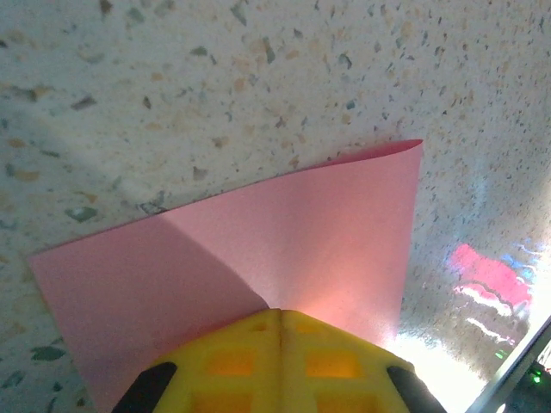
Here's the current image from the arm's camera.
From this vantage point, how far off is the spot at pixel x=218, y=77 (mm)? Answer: 61 millimeters
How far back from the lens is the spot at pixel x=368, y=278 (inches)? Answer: 4.5 inches
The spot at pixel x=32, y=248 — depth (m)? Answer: 0.052 meters
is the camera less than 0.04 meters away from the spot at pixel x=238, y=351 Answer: Nope
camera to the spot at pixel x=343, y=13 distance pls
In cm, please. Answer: 7.3 centimeters
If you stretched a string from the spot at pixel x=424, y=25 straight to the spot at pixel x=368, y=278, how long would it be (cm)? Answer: 7.9 centimeters
